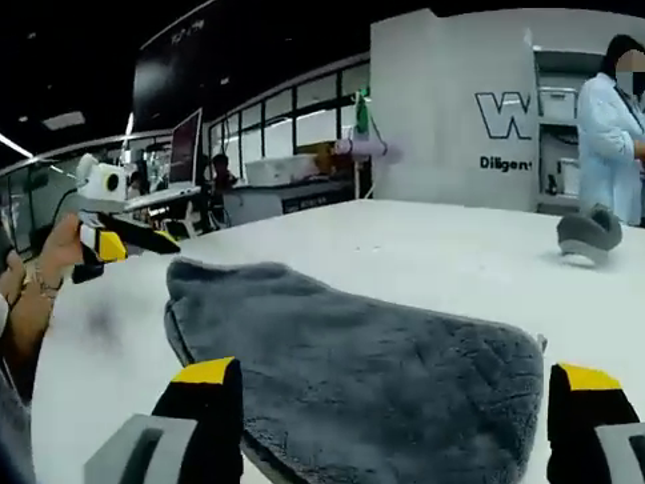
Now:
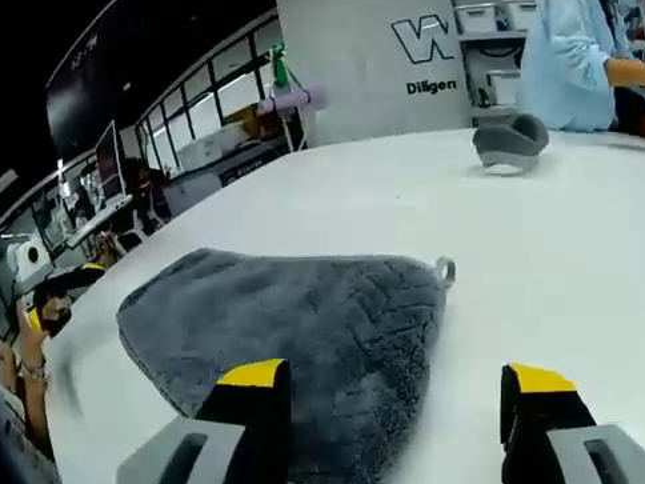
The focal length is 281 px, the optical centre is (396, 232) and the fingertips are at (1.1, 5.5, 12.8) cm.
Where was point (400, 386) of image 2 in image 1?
[514, 447]
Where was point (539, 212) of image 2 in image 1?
[614, 305]
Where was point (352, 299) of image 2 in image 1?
[466, 359]
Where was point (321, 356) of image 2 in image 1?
[430, 409]
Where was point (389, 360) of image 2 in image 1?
[505, 423]
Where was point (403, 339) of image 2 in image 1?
[521, 404]
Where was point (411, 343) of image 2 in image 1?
[527, 409]
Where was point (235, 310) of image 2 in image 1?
[324, 339]
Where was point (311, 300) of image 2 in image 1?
[418, 351]
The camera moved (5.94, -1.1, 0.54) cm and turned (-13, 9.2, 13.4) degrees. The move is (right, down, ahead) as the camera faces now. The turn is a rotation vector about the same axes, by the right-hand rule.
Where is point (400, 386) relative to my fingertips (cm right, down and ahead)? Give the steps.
Match in image 1: (514, 447)
Lens distortion: too large to triangulate
Depth by eye ≈ 12.6 cm
Right of the camera ≈ 0.2 cm
Down from the camera ≈ 7.7 cm
From the fingertips = (right, down, depth) − fingertips = (0.2, 7.7, 12.6) − (1.1, 5.5, 12.8) = (-0.9, 2.2, -0.2) cm
Between the fingers? no
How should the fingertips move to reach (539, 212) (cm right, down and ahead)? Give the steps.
Match in image 1: (614, 305)
Lens distortion: too large to triangulate
Depth by eye ≈ 31.6 cm
Right of the camera ≈ 17.6 cm
Down from the camera ≈ -2.5 cm
From the fingertips = (right, down, depth) − fingertips = (17.6, -2.5, 31.6) − (1.1, 5.5, 12.8) = (16.5, -8.0, 18.8) cm
Between the fingers? no
